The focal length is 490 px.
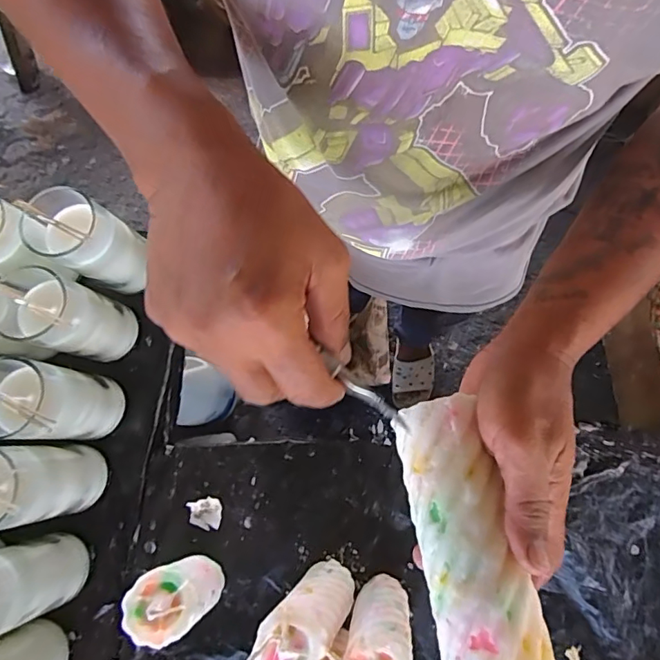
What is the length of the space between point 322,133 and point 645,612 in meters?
0.544

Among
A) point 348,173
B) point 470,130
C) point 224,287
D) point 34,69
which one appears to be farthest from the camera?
point 34,69

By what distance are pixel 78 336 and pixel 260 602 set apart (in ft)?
1.021

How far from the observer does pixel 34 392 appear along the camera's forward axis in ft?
1.530

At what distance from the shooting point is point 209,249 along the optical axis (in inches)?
8.24

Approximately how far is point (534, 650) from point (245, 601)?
0.354 meters

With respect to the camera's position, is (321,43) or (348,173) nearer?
(321,43)

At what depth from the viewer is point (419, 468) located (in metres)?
0.265

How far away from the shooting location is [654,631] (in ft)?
1.524

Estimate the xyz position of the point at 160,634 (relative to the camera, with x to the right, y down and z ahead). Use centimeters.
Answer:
(-12.0, 22.3, 38.7)

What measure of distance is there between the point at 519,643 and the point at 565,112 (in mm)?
278

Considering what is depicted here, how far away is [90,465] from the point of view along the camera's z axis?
508 millimetres

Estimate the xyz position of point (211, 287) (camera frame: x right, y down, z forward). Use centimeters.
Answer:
(-4.7, -1.8, 20.7)

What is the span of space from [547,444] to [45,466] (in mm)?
415

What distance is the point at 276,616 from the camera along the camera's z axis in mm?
384

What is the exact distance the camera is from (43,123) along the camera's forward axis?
4.960ft

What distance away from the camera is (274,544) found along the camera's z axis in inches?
20.37

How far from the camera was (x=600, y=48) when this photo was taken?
20.3 cm

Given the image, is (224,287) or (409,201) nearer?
(224,287)

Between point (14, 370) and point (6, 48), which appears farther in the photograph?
point (6, 48)

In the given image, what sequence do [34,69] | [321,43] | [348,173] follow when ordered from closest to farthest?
1. [321,43]
2. [348,173]
3. [34,69]

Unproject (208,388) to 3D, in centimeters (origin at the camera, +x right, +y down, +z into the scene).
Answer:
(-24.7, 11.9, 107.7)

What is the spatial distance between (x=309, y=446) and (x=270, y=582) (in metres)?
0.136
